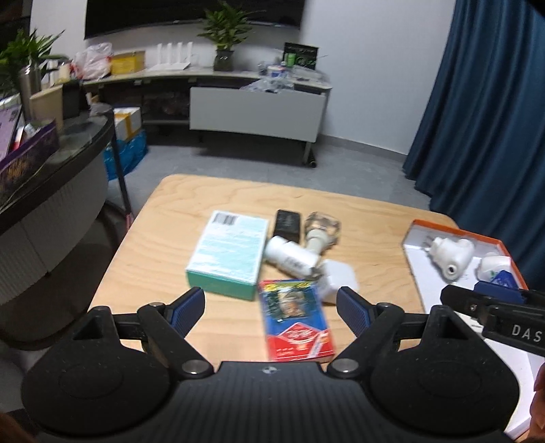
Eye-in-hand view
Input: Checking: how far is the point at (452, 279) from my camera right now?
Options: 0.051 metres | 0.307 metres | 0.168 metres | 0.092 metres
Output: 0.307 metres
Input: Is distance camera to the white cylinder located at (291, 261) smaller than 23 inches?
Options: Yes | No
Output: Yes
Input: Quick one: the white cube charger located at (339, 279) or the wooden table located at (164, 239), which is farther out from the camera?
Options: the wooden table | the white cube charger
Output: the wooden table
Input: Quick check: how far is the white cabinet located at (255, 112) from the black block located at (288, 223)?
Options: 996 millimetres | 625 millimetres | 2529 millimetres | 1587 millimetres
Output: 996 millimetres
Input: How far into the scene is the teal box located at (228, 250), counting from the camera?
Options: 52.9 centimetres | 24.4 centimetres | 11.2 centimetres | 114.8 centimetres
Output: 24.4 centimetres
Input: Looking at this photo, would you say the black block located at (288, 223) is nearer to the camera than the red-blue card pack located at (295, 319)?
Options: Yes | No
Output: No
